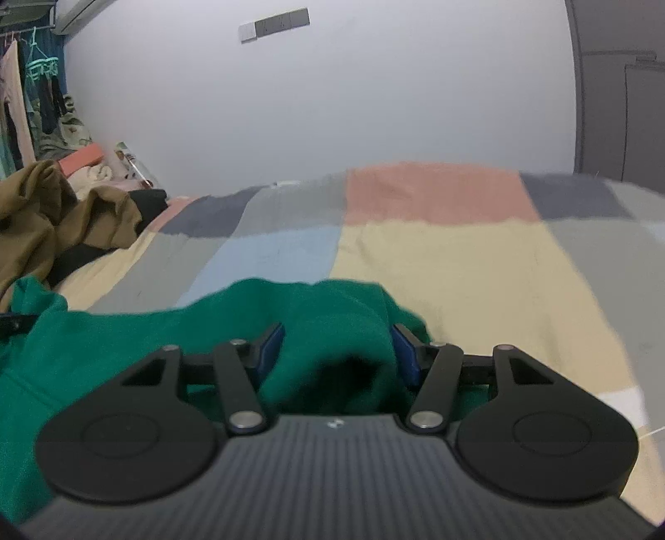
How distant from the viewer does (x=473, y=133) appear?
127.0 cm

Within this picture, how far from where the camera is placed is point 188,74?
1260 millimetres

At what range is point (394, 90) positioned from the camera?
122.7 cm

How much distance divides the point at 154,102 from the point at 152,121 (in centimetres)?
11.7

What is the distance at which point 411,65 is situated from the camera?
1156 millimetres

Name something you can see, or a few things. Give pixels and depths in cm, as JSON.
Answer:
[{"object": "bed", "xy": [457, 258], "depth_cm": 26.6}]

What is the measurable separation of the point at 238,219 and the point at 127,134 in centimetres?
168.2

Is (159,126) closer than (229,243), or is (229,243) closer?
(229,243)

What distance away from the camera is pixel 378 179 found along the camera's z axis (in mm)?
395

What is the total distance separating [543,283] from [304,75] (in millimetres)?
1370

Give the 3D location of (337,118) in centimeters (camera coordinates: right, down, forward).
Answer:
(0.3, -64.0, 133.1)

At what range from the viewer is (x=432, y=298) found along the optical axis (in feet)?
0.751

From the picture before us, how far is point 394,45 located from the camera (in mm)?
1120

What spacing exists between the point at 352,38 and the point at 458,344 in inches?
54.65

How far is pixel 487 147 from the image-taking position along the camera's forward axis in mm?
1290

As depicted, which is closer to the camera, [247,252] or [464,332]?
[464,332]

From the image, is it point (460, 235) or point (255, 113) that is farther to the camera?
point (255, 113)

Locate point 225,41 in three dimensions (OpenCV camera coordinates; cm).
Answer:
(-53.8, -104.5, 116.3)
